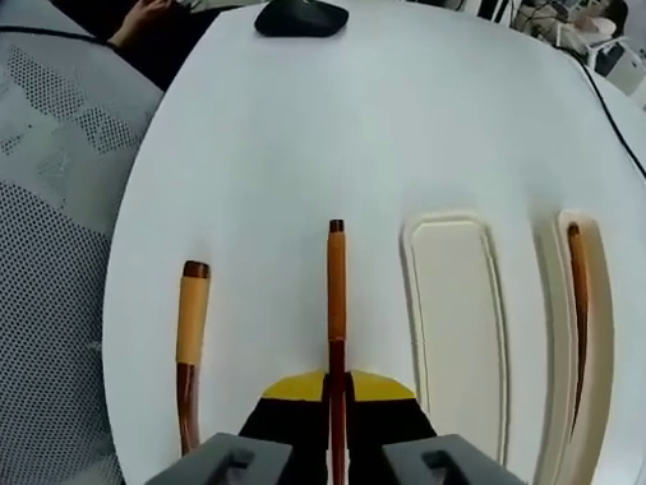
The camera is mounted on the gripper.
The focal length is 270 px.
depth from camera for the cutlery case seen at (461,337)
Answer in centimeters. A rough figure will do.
~12 cm

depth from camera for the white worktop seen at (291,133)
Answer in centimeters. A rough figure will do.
~17 cm

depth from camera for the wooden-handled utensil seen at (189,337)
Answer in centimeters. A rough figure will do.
~12 cm

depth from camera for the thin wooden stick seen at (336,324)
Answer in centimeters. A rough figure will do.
~13 cm

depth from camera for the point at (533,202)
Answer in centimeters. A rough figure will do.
~15 cm

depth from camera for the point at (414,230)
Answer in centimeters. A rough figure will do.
~14 cm

